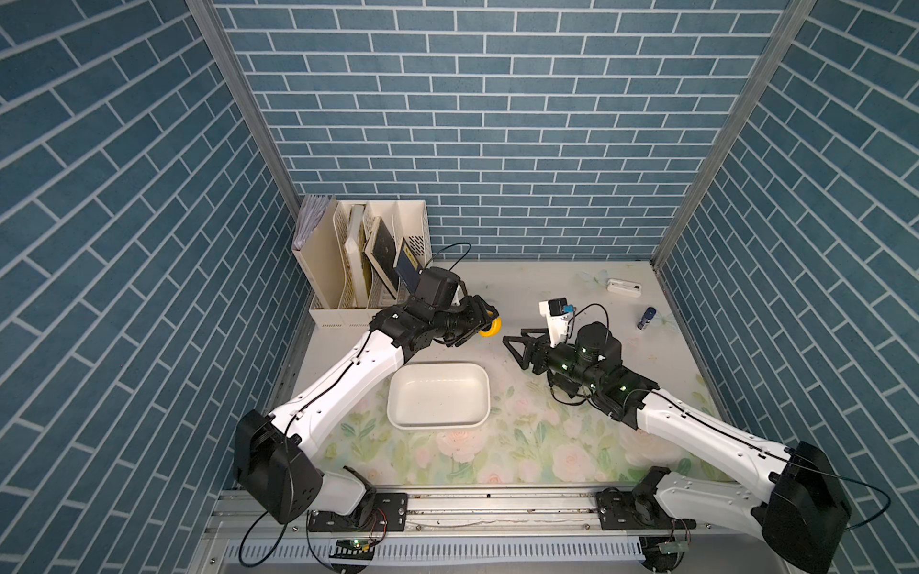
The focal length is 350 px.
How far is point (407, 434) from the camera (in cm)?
86.1
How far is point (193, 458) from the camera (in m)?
0.700
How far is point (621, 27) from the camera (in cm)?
74.6
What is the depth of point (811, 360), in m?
0.704
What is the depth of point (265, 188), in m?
0.953
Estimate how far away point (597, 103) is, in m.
0.866
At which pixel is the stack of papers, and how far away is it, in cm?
(313, 207), 94.4 cm
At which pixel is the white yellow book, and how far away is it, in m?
(358, 247), 0.898 m
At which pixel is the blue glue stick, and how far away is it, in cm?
(650, 312), 99.2 cm
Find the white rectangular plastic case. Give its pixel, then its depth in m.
(629, 288), 1.138 m
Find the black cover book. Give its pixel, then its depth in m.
(380, 251), 1.009 m
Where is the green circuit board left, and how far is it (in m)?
(354, 548), 0.726 m
